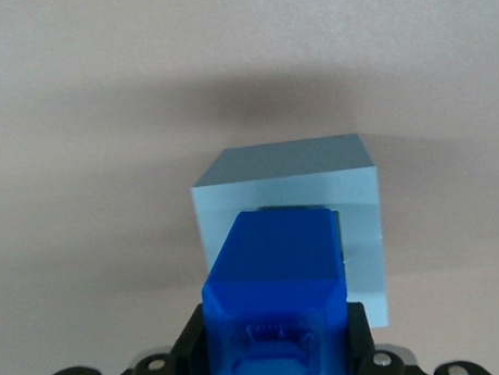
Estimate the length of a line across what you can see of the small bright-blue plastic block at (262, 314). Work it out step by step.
True size ≈ 4.6 cm
Endpoints: (204, 318), (346, 309)
Size in the image = √((346 − 204)² + (318 − 309)²) = 142 px
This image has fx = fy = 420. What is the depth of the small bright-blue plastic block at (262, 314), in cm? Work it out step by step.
Distance = focal length × true size / size in the image = 420 × 4.6 / 142 = 13.6 cm
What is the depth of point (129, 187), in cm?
28.5
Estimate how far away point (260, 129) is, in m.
0.274
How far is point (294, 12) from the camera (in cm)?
25.3
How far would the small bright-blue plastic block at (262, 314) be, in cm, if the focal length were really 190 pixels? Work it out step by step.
Distance = focal length × true size / size in the image = 190 × 4.6 / 142 = 6.2 cm
